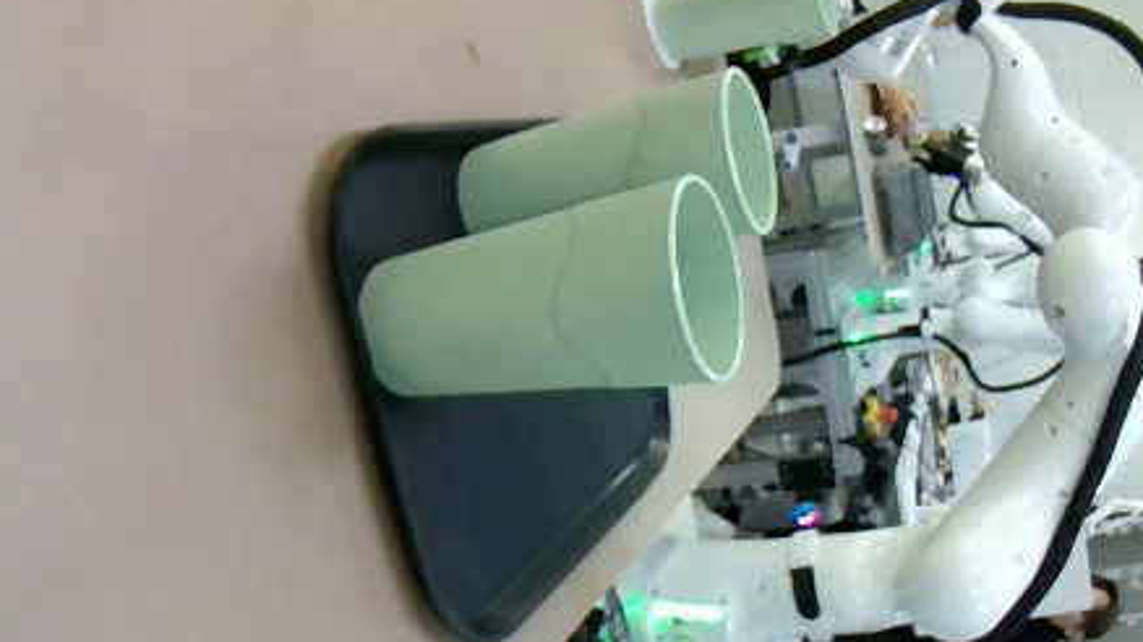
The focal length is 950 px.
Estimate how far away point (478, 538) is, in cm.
48.3
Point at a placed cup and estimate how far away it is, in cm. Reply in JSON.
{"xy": [703, 126], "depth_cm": 43.6}
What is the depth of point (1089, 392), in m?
0.883
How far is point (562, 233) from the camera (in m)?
0.375
